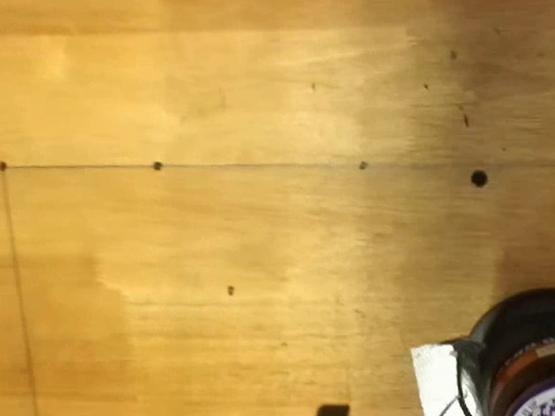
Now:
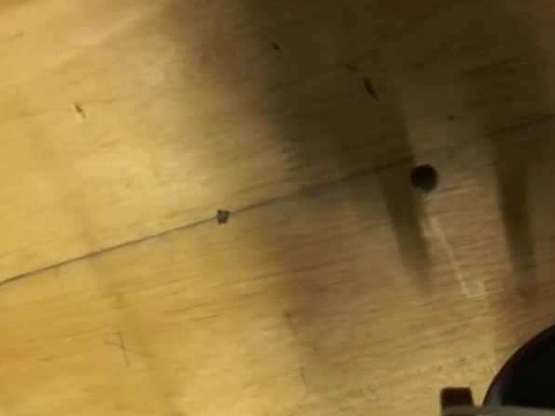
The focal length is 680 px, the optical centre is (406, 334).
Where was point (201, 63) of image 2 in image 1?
[385, 82]
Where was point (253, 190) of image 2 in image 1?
[384, 156]
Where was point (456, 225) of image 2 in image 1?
[488, 210]
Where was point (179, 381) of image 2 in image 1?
[297, 257]
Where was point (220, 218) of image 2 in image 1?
[361, 166]
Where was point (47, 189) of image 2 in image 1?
[276, 121]
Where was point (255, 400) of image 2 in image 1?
[336, 285]
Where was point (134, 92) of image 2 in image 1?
[344, 86]
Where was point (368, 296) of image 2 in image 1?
[426, 238]
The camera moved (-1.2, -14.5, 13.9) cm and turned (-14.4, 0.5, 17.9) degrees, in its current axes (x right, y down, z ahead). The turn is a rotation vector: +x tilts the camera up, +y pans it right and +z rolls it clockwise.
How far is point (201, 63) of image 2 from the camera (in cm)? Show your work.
In image 1: (385, 82)
Lens distortion: small
With the camera's turn undone = (385, 82) rotated by (14.4, -0.5, -17.9) degrees = (260, -111)
Disparity in y = -111 − 63 = -174 px
Pixels from centre = -111 − 334 = -445 px
Depth = (focal length × move down − pixels from centre × move ahead) / disparity = (680 × (-14.5) − (-445) × 13.9) / (-174) = (-9860 − (-6185.5)) / (-174) = -3674.5 / (-174) = 21.1 cm
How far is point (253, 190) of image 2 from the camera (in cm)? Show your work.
In image 1: (384, 156)
Lens distortion: small
With the camera's turn undone = (384, 156) rotated by (14.4, -0.5, -17.9) degrees = (288, -22)
Disparity in y = -22 − 190 = -212 px
Pixels from centre = -22 − 334 = -356 px
Depth = (focal length × move down − pixels from centre × move ahead) / disparity = (680 × (-14.5) − (-356) × 13.9) / (-212) = (-9860 − (-4948.4)) / (-212) = -4911.6 / (-212) = 23.2 cm
